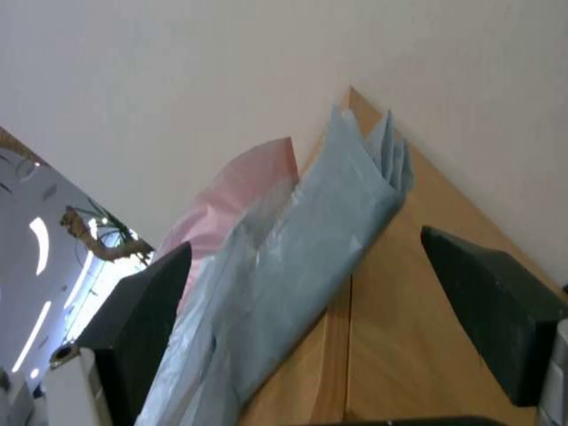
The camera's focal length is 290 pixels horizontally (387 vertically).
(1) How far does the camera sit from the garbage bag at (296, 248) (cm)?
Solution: About 13.9 cm.
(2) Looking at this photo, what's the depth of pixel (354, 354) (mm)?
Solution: About 134 mm.
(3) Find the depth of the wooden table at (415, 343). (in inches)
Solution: About 6.4 in.
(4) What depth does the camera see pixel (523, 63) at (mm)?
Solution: About 345 mm.
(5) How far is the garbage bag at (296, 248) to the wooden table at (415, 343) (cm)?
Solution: About 8.4 cm.
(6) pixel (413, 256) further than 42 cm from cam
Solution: No.
